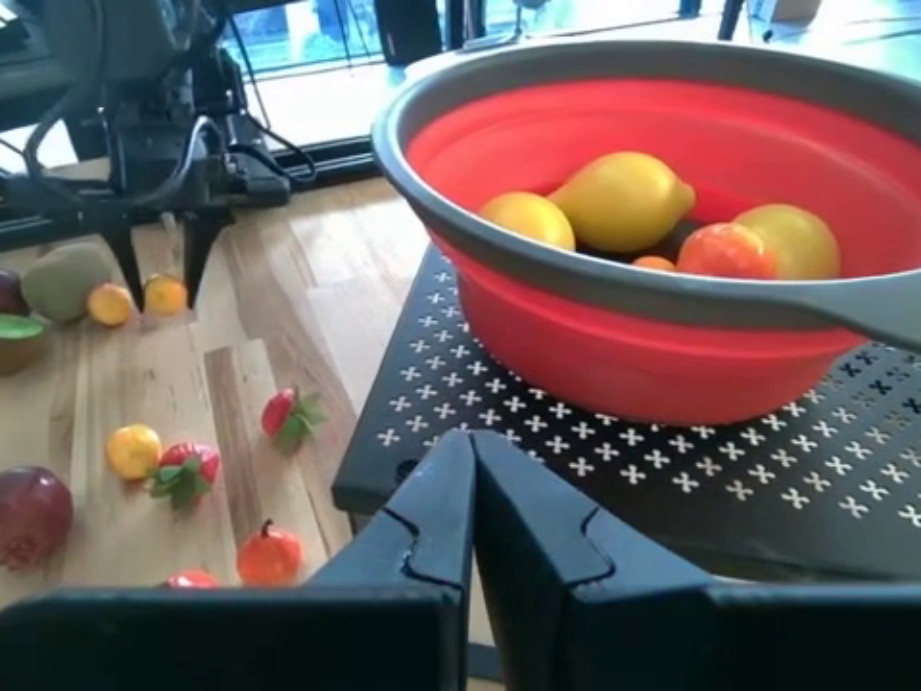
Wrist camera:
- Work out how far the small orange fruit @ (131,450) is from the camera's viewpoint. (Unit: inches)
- Approximately 14.2 in
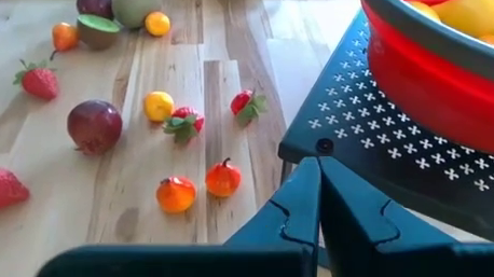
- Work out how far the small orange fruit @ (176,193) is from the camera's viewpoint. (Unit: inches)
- Approximately 11.4 in
